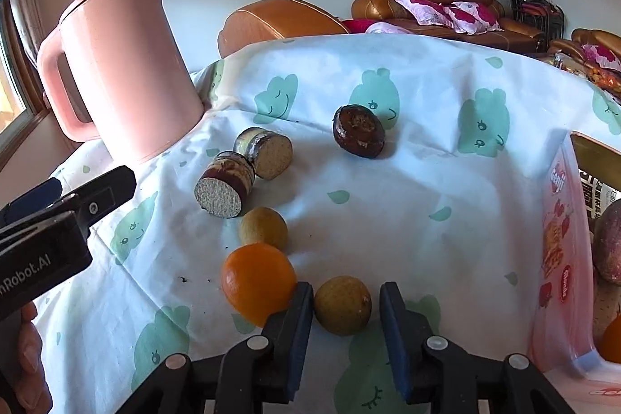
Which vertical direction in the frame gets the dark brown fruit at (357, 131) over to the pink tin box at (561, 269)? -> Down.
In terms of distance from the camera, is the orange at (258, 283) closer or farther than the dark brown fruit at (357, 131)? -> Closer.
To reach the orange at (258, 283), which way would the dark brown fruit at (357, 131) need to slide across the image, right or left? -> Left.
